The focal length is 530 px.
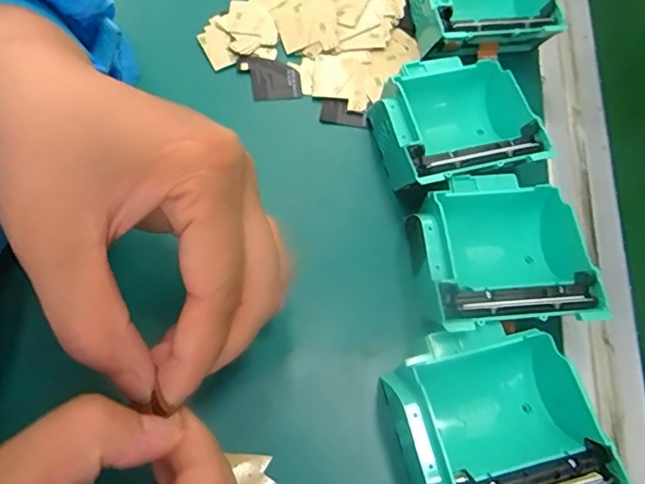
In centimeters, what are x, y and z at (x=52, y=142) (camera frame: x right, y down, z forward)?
(-8.0, -2.9, 15.6)

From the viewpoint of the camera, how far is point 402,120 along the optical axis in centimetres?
26.6

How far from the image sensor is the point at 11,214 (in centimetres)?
15.9

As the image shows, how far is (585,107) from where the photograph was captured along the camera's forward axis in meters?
0.319

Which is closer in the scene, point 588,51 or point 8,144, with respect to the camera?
point 8,144

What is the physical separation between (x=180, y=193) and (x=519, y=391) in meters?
0.174

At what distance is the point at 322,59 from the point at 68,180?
205mm

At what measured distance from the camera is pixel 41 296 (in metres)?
0.161

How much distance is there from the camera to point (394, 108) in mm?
270

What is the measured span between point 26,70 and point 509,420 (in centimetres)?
23.3

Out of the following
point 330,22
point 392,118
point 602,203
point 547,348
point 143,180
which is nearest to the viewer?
point 143,180

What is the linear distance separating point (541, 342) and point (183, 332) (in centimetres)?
15.0

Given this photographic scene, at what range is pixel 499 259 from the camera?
0.271 m

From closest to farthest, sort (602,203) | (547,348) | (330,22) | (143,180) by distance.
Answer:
(143,180)
(547,348)
(602,203)
(330,22)

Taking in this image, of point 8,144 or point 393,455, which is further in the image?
point 393,455

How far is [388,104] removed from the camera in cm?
27.2

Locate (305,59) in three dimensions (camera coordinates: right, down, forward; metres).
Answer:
(-0.010, -0.111, 0.322)

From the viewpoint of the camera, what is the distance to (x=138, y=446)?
0.503 ft

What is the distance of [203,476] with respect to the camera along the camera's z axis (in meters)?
0.154

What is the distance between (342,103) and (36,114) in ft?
0.611

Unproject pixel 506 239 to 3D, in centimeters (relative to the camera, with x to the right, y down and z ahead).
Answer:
(9.4, -0.1, 26.9)

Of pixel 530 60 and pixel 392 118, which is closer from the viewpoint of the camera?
pixel 392 118

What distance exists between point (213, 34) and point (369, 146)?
123mm
